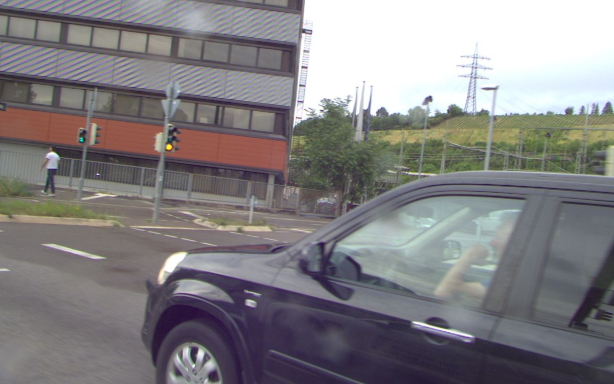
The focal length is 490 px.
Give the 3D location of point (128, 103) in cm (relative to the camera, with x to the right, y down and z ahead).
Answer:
(-1158, -556, 3178)

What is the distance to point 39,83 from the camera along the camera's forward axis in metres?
31.2

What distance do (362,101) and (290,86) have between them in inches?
188

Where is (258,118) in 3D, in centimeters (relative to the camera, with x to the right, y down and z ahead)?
(-315, -459, 3210)

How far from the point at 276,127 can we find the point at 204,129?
4.59 m

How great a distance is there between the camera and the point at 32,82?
31248mm

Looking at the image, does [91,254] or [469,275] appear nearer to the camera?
[469,275]

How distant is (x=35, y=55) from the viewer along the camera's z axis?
3100 centimetres

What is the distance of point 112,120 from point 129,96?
195cm

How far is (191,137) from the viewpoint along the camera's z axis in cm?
3129

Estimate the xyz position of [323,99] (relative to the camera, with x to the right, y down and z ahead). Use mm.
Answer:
(1011, -5841, 32349)

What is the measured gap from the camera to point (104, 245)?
9.75m

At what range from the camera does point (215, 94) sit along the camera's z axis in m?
31.4

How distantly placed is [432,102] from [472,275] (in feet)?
118

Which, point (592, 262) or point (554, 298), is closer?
point (592, 262)

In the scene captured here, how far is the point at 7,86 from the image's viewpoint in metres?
31.5

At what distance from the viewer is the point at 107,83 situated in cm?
3120

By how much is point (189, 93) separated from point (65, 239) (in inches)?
898

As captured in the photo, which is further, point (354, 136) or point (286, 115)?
point (286, 115)

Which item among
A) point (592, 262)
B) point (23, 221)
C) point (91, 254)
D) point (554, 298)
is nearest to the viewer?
point (592, 262)

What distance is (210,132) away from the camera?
31.4 m

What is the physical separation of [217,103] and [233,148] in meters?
3.05

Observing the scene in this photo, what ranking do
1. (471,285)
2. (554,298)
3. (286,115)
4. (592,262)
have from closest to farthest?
1. (592,262)
2. (554,298)
3. (471,285)
4. (286,115)
